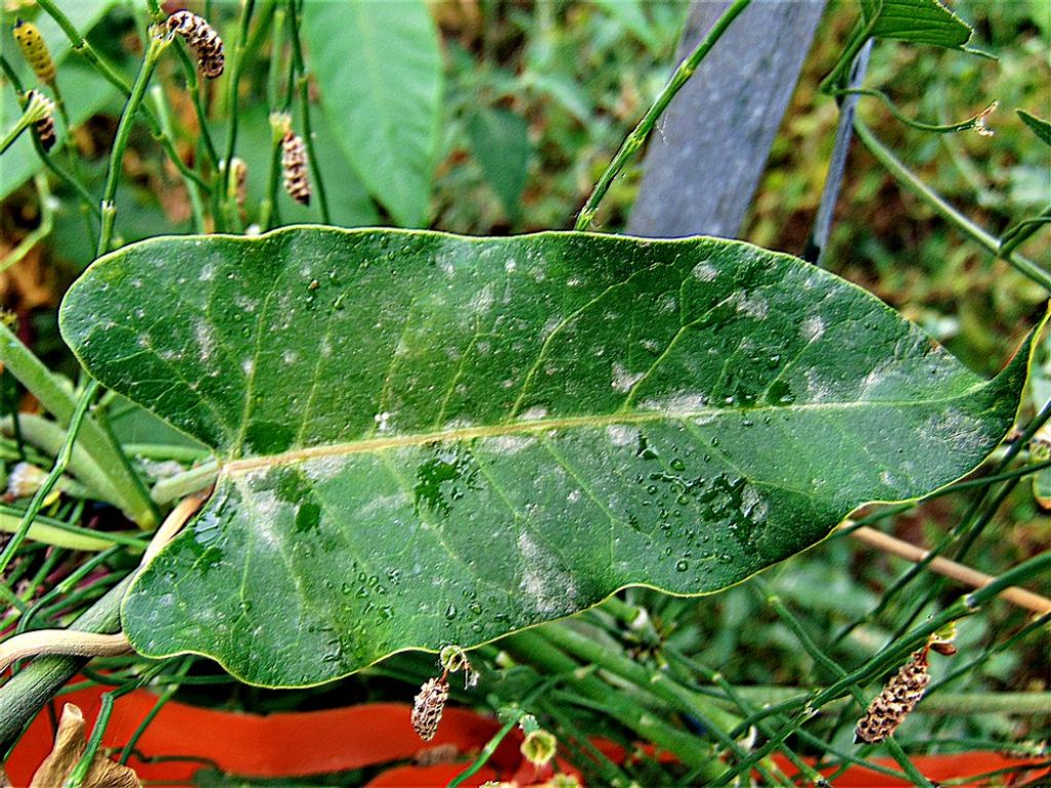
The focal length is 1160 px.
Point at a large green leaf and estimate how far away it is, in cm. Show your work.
Position in the image: (502, 426)
Opposite edges: (105, 382), (1017, 396)
Apparent span = √((1017 - 105)² + (396 - 382)²) = 912 px
Real span ≈ 10.2 cm
Distance from the camera = focal length · real span / apparent span = 1160 · 10.2 / 912 = 13.0 cm
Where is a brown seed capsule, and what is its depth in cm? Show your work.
Position in the image: (894, 701)
Opposite edges: (857, 742), (926, 649)
Apparent span = √((926 - 857)² + (742 - 649)²) = 116 px
Real span ≈ 1.3 cm
Distance from the camera = focal length · real span / apparent span = 1160 · 1.3 / 116 = 13.0 cm
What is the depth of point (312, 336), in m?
0.132
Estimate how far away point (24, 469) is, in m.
0.167
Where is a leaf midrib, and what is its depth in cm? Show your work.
Position in the image: (545, 425)
Opposite edges: (220, 467), (981, 383)
Apparent span = √((981 - 220)² + (467 - 383)²) = 766 px
Real span ≈ 8.8 cm
Distance from the camera = focal length · real span / apparent span = 1160 · 8.8 / 766 = 13.3 cm
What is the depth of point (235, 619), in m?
0.128
